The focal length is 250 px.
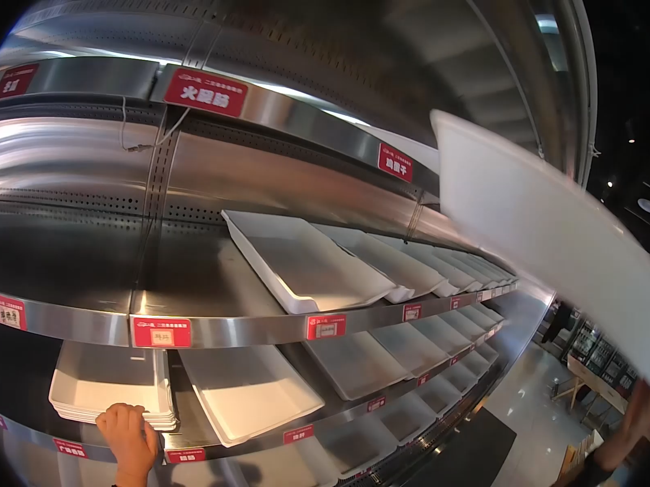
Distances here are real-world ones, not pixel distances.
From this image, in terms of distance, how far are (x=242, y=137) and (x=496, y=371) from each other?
7.088 feet

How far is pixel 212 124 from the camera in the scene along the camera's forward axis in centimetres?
56.4

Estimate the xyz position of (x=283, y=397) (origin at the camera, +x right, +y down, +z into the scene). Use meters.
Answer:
(-0.100, 0.371, 0.515)

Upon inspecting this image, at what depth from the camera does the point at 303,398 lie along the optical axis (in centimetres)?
52.1

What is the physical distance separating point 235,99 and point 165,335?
28.4 cm

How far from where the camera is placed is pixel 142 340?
9.18 inches

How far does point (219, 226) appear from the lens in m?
0.673

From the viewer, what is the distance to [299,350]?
76.8 cm

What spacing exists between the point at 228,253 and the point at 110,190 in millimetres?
384

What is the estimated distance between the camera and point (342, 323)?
0.420 metres

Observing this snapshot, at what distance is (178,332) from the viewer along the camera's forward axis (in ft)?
0.867

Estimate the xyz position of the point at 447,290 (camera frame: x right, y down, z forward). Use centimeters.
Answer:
(37.1, 13.9, 68.2)

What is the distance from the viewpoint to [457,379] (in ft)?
4.181

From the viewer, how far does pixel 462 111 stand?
0.999m

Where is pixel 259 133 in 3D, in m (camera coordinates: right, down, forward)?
(-0.185, -0.312, 0.642)
